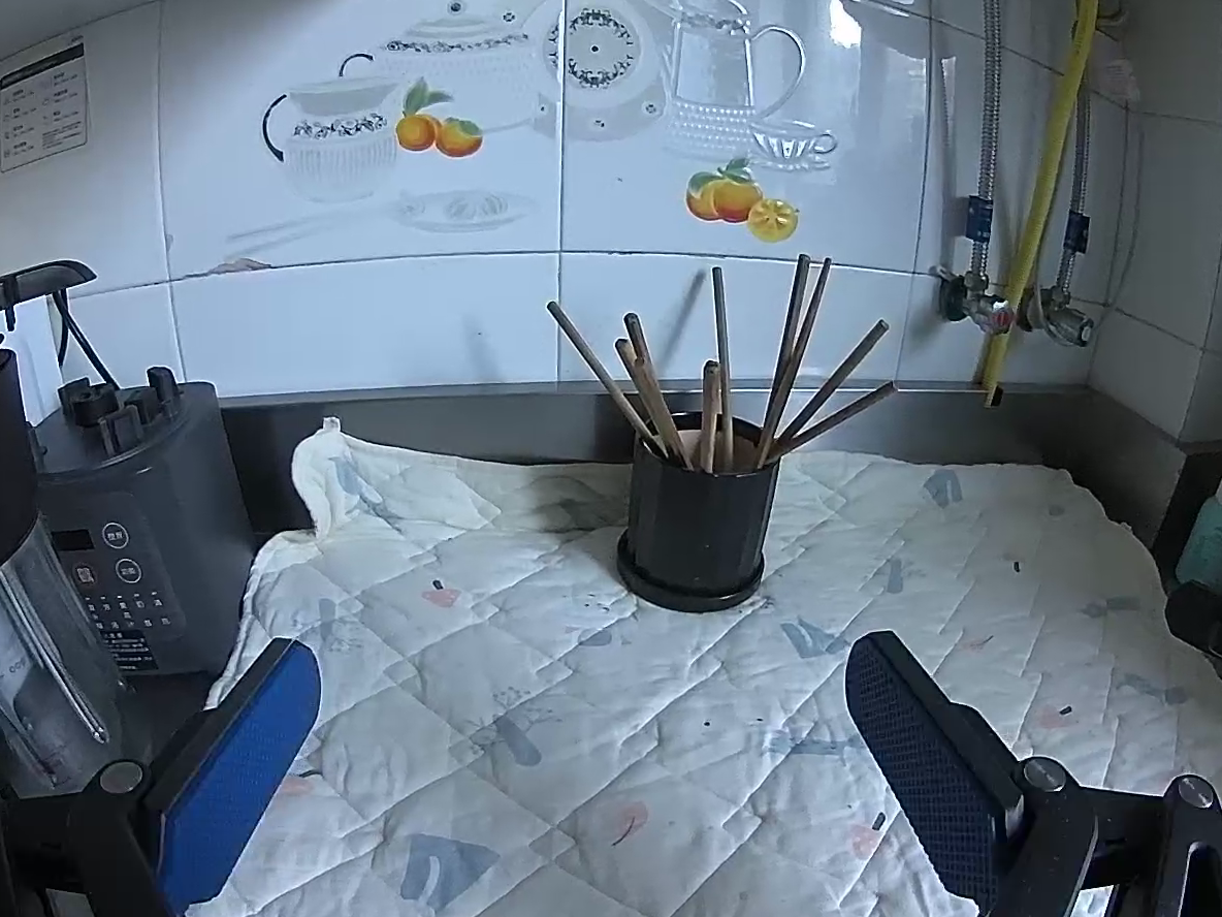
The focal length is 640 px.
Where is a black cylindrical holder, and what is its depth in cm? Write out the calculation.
Pixel: (690, 544)
Edges: (627, 519), (763, 541)
Size in the image = √((763 − 627)² + (541 − 519)²) = 138 px
Real size ≈ 9.8 cm
Depth = focal length × real size / size in the image = 640 × 9.8 / 138 = 45.4 cm
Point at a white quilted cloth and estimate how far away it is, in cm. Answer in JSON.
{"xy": [570, 828], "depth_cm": 28.2}
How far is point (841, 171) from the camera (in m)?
0.475
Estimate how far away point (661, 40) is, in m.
0.413
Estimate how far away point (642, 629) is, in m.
0.424
